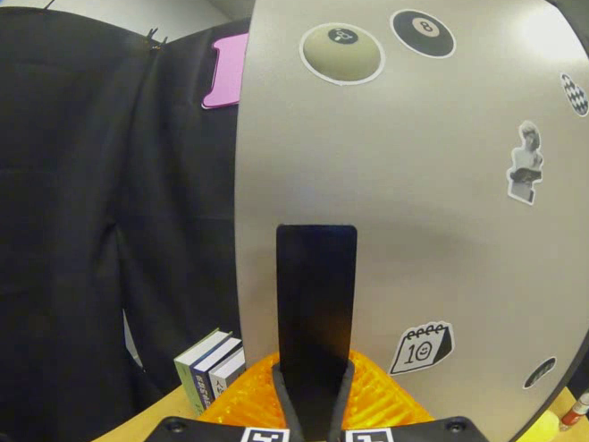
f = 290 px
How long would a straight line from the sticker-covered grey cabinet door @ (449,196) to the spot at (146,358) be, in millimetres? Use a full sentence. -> Measured in 3D, the distance from the sticker-covered grey cabinet door @ (449,196) to the spot at (146,358) is 920 millimetres.
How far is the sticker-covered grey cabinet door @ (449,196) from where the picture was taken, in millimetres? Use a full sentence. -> From where the picture was taken, the sticker-covered grey cabinet door @ (449,196) is about 145 millimetres away.
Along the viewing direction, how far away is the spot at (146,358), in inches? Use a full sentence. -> From the lens, the spot at (146,358) is about 28.0 inches away.
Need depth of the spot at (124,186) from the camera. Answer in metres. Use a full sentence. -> In this image, the depth of the spot at (124,186) is roughly 0.717 metres.
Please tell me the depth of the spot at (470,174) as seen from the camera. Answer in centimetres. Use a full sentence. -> Measured from the camera, the spot at (470,174) is 14.4 centimetres away.
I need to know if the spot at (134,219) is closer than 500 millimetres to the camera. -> No.
